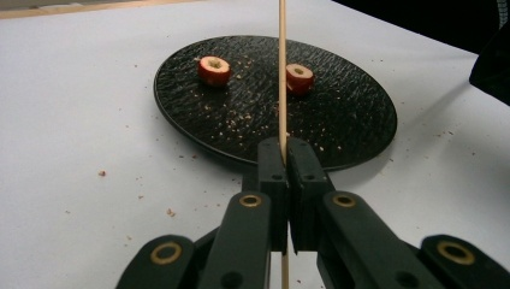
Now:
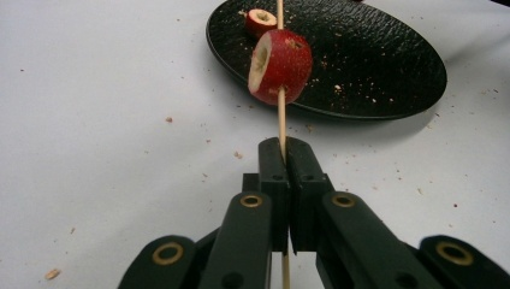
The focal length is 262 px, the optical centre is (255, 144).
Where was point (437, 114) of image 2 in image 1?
[391, 160]
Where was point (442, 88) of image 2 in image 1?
[391, 133]
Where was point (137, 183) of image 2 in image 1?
[48, 251]
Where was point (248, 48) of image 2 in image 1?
[198, 95]
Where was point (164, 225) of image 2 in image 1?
out of view
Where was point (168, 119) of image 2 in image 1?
[102, 173]
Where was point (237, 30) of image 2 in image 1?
[190, 77]
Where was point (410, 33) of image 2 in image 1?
[365, 77]
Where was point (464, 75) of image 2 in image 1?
[420, 117]
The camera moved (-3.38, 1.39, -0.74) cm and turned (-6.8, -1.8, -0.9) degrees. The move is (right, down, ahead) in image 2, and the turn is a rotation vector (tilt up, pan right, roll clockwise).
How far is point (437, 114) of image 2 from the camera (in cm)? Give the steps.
Match in image 1: (391, 160)
Lens distortion: small
Without the rotation = (391, 160) rotated by (6.8, 1.8, 0.9) degrees = (402, 131)
Parallax in x = 402 - 437 = -35 px
Pixels from centre = 402 - 255 = 147 px
Depth = (focal length * move right - pixels from centre * move ahead) / parallax = (262 * (-3.38) - 147 * (-0.74)) / (-35) = (-885.56 - (-108.78)) / (-35) = -776.78 / (-35) = 22.2 cm
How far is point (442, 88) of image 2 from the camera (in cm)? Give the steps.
Match in image 1: (391, 133)
Lens distortion: small
Without the rotation = (391, 133) rotated by (6.8, 1.8, 0.9) degrees = (404, 103)
Parallax in x = 404 - 442 = -38 px
Pixels from centre = 404 - 255 = 149 px
Depth = (focal length * move right - pixels from centre * move ahead) / parallax = (262 * (-3.38) - 149 * (-0.74)) / (-38) = (-885.56 - (-110.26)) / (-38) = -775.3 / (-38) = 20.4 cm
